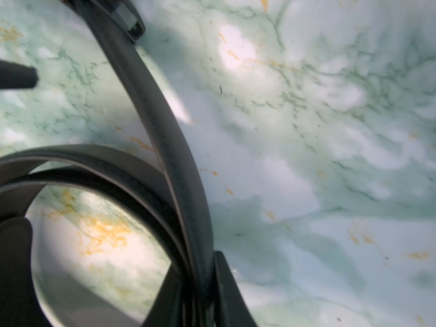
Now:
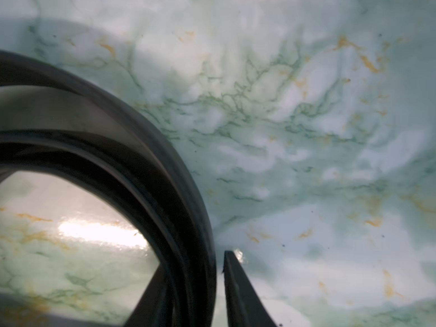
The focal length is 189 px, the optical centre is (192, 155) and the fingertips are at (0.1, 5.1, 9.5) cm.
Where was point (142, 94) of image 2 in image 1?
[281, 53]
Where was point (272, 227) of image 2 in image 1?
[380, 233]
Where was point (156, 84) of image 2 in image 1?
[299, 46]
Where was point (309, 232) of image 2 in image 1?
[425, 255]
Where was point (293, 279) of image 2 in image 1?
[385, 299]
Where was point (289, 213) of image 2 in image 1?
[406, 225]
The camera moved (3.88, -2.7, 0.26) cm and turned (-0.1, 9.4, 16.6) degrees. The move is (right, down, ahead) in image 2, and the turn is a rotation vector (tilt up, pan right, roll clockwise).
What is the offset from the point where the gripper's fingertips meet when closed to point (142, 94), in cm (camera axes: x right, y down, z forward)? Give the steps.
Match in image 1: (281, 53)
Lens distortion: small
With the camera's turn undone = (281, 53) rotated by (0.1, -9.4, -16.6) degrees = (215, 42)
Shift in x = 215 − 142 = 73 px
Pixels from centre = 215 − 192 = 23 px
Depth = (focal length × move right − pixels from centre × move ahead) ÷ shift = (189 × 3.88 − 23 × 0.26) ÷ 73 = (733.32 − 5.98) ÷ 73 = 727.34 ÷ 73 = 10.0 cm
Right of the camera ≈ -2.7 cm
Down from the camera ≈ -3.0 cm
Offset = (right, down, depth) − fingertips = (-2.7, -3.0, 10.0) − (0.1, 5.1, 9.5) = (-2.8, -8.1, 0.5) cm
If I closed now, would that point be between the fingertips? no
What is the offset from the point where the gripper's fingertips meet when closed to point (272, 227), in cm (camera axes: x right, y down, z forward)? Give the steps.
Match in image 1: (380, 233)
Lens distortion: small
With the camera's turn undone = (380, 233) rotated by (0.1, -9.4, -16.6) degrees = (338, 177)
Shift in x = 338 − 272 = 66 px
Pixels from centre = 338 − 192 = 146 px
Depth = (focal length × move right − pixels from centre × move ahead) ÷ shift = (189 × 3.88 − 146 × 0.26) ÷ 66 = (733.32 − 37.96) ÷ 66 = 695.36 ÷ 66 = 10.5 cm
Right of the camera ≈ 4.4 cm
Down from the camera ≈ 3.7 cm
Offset = (right, down, depth) − fingertips = (4.4, 3.7, 10.5) − (0.1, 5.1, 9.5) = (4.3, -1.4, 1.0) cm
If I closed now, would that point be between the fingertips? no
